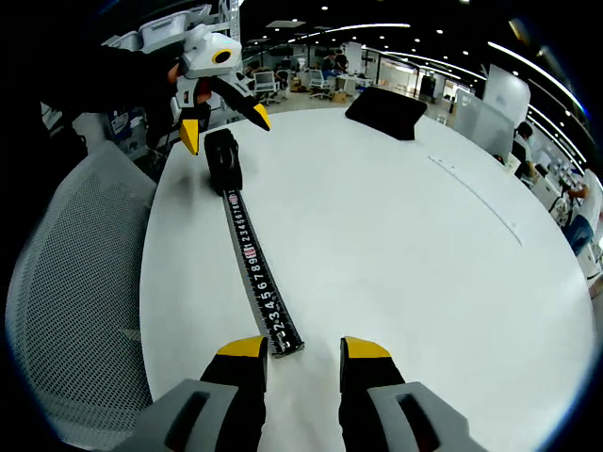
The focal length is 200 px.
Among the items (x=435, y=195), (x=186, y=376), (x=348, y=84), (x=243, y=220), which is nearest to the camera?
(x=186, y=376)

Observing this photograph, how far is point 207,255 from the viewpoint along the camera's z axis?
0.665 feet

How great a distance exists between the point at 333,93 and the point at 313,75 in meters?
0.689

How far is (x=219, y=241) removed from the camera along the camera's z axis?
21.5cm

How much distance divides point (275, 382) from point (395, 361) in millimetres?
98

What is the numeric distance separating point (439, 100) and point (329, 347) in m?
5.995

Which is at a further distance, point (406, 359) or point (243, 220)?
point (243, 220)

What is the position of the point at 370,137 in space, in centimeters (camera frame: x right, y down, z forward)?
(16.1, -24.0, 40.6)

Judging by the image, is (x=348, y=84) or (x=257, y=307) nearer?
(x=257, y=307)

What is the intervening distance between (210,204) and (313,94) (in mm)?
4632

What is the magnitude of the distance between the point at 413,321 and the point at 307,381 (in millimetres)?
107

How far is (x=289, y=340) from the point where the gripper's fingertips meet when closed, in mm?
21

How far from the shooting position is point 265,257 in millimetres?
201

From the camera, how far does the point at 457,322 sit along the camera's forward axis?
14.4 cm

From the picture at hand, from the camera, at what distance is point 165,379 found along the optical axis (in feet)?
0.373

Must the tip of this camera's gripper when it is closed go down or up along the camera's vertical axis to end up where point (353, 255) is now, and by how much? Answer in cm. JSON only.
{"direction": "up", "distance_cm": 4.6}

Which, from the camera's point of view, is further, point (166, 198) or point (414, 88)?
point (414, 88)

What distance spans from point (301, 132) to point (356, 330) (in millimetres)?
425

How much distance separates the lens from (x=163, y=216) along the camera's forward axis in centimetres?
24.9

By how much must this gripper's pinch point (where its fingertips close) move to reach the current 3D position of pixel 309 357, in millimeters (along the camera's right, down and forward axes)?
(2, 31, 13)

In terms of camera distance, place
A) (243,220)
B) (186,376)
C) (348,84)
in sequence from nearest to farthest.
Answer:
(186,376), (243,220), (348,84)

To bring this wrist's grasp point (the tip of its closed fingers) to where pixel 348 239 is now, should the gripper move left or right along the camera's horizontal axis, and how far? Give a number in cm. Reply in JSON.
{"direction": "right", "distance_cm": 4.6}

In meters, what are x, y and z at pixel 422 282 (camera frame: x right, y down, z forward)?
(0.124, 0.044, 0.176)

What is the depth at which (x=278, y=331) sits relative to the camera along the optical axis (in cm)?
13.9

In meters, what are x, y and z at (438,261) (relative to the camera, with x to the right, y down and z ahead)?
(0.158, 0.025, 0.192)

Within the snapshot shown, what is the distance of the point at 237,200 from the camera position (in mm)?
251

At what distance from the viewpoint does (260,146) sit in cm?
37.1
